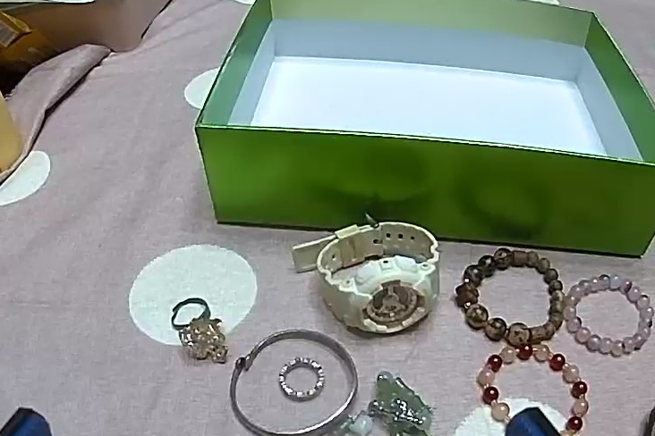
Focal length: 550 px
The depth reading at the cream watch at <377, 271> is 0.254 m.
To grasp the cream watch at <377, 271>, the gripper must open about 0.058 m.
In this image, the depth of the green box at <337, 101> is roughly 0.411 m.
